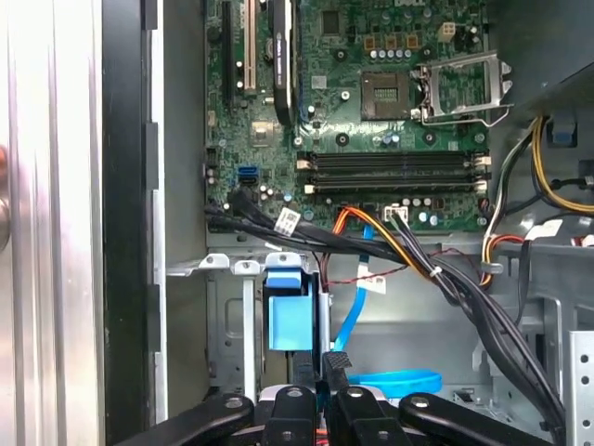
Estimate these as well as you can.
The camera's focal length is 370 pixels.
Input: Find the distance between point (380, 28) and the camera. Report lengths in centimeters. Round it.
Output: 32 cm
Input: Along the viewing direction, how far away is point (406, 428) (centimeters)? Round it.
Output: 11 cm
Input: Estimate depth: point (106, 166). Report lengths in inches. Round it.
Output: 7 in
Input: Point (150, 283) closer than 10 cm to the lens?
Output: No
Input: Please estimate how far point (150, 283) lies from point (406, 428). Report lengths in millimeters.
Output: 123 mm
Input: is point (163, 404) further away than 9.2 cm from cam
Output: Yes
